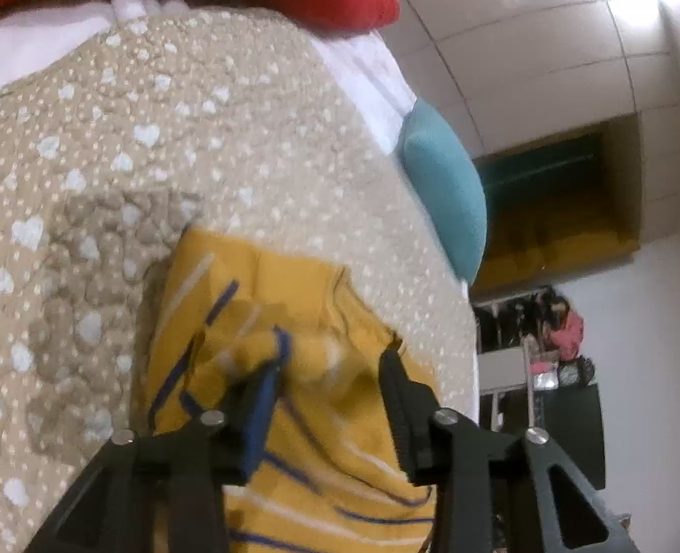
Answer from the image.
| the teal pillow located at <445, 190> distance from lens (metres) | 0.628 |
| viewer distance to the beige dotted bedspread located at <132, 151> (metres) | 0.137 |
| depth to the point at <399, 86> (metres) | 0.848 |
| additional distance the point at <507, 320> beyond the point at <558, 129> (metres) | 0.575 |
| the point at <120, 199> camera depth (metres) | 0.130 |
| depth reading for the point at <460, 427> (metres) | 0.072 |
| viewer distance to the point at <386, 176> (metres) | 0.431 |
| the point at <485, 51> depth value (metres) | 1.325 |
